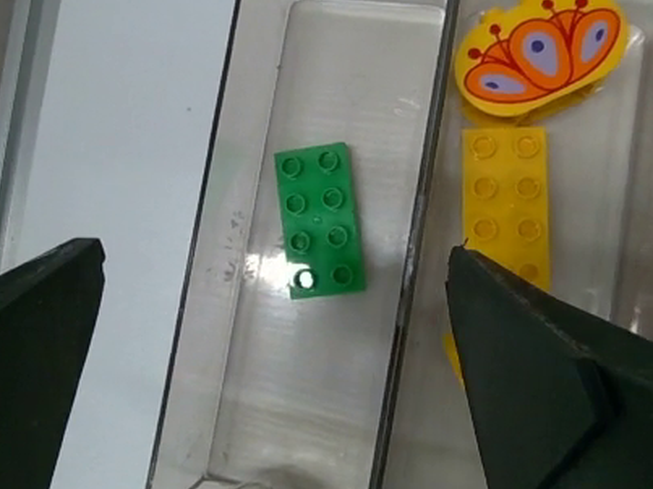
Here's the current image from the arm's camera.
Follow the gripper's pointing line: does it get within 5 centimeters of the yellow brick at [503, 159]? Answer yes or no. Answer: No
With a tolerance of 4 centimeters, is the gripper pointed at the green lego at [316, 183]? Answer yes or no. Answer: No
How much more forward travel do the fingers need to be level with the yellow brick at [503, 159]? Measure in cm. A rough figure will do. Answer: 8
